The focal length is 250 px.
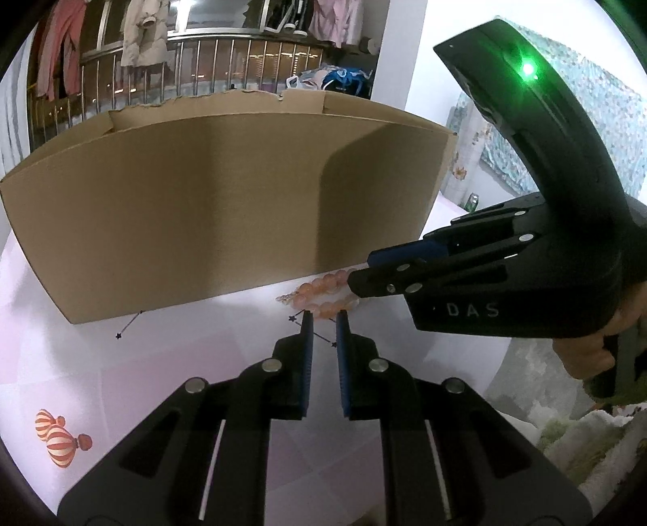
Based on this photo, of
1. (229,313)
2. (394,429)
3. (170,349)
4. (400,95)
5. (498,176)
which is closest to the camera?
(394,429)

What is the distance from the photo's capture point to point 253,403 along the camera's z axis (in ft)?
0.185

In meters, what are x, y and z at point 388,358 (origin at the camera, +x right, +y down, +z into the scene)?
(0.038, 0.061, 0.138)

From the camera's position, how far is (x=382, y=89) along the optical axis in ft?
3.782

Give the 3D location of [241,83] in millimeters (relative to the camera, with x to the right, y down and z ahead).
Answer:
(-739, -1541, 1720)

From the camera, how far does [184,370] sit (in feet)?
0.360

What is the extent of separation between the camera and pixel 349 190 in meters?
0.137

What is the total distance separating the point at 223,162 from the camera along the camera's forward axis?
95 mm

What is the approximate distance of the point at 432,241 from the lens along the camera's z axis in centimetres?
13.7

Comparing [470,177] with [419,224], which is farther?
[470,177]

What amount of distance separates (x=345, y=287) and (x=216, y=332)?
93 mm

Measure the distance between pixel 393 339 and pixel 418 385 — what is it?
0.269 ft

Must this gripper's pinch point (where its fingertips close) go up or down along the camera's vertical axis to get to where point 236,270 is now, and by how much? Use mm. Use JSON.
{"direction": "up", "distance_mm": 27}

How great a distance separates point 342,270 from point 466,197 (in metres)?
1.580

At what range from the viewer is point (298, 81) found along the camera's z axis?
3.529 feet

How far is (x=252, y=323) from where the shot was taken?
0.142m

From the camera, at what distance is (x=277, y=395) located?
64 millimetres

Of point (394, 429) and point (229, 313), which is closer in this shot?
point (394, 429)

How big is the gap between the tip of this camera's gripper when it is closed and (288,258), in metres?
0.048

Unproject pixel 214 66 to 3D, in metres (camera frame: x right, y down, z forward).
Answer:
(-0.928, -1.607, 1.471)

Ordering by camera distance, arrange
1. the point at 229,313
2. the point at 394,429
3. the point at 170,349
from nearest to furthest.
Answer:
the point at 394,429 < the point at 170,349 < the point at 229,313

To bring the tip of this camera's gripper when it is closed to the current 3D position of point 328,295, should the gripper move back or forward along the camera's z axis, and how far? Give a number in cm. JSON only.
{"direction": "forward", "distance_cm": 3.8}

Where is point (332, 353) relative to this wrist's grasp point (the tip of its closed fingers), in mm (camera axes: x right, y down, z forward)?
(5, 21, 6)

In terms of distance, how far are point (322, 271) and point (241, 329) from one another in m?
0.071

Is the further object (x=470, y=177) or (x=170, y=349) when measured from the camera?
(x=470, y=177)

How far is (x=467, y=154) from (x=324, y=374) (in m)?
1.536

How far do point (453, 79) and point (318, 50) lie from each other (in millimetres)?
1423
